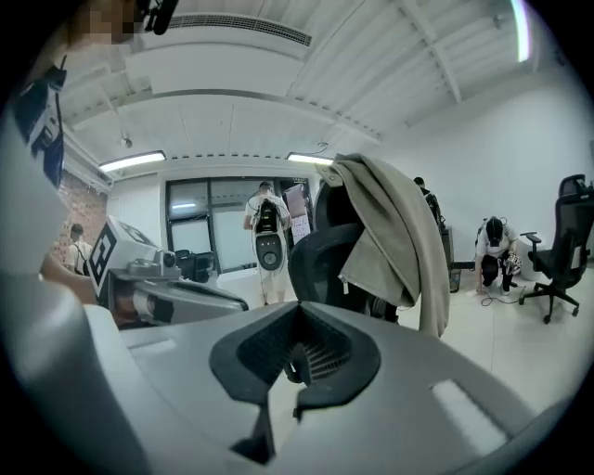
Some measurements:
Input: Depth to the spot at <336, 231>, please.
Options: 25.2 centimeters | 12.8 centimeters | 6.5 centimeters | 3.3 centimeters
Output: 25.2 centimeters
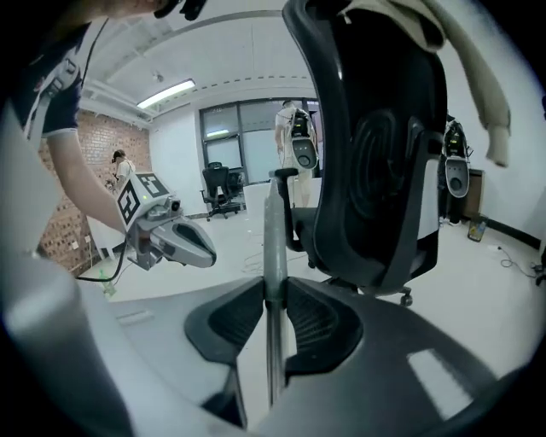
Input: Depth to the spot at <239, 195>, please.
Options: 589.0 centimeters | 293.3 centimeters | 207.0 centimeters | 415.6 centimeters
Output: 293.3 centimeters
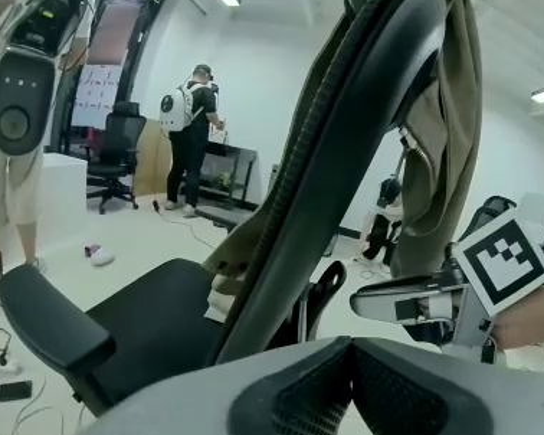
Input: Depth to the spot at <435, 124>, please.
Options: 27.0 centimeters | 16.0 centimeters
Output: 16.0 centimeters
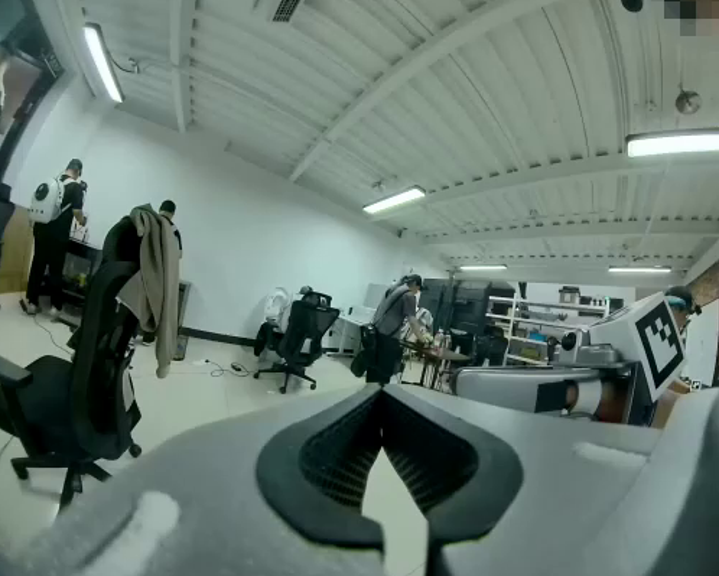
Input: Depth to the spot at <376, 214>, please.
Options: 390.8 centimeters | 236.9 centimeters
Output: 390.8 centimeters
